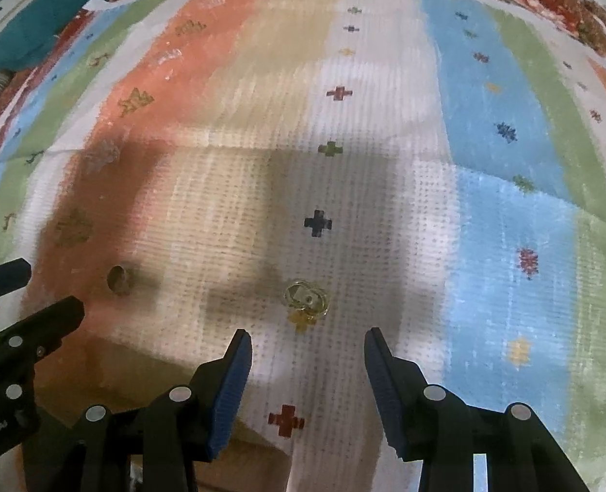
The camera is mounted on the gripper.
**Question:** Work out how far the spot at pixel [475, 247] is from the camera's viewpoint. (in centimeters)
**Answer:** 16.1 cm.

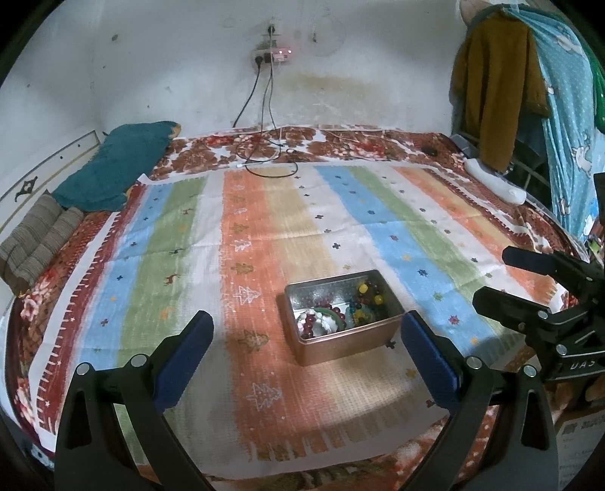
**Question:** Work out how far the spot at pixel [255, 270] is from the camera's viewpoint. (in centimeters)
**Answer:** 40.4 cm.

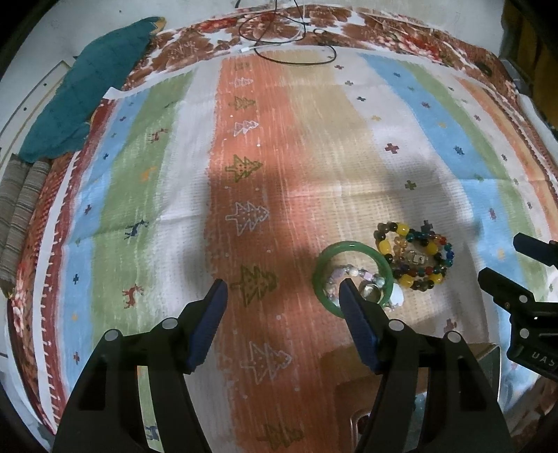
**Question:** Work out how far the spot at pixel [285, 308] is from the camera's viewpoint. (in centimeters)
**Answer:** 17.5 cm.

